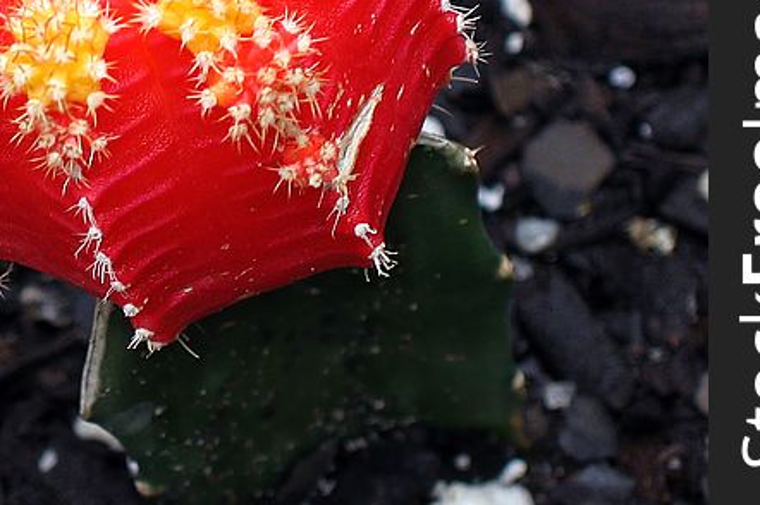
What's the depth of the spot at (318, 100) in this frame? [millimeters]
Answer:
162 mm
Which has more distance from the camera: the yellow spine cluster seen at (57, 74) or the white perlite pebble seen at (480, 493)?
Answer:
The white perlite pebble
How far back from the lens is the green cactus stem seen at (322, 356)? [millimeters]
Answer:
198 mm
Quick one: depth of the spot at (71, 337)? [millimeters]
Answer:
227 mm
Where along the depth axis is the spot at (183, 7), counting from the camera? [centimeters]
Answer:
15.6 cm
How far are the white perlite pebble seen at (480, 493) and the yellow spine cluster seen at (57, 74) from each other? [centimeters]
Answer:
8.3 cm
